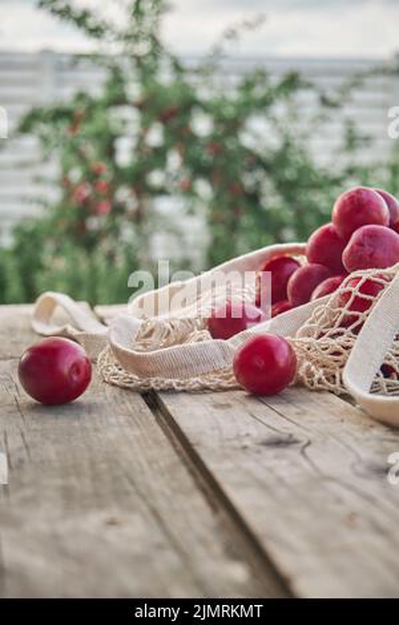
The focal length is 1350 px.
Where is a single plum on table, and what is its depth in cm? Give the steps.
Location: (55, 371)
Edge pixels: (19, 374), (91, 369)
Span in pixels = √((91 − 19)² + (374 − 369)²) = 72 px
True span ≈ 4.4 cm
Depth = focal length × true span / span in pixels = 1350 × 4.4 / 72 = 82.5 cm
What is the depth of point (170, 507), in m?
0.645
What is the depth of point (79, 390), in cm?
82.8
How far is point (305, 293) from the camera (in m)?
0.917
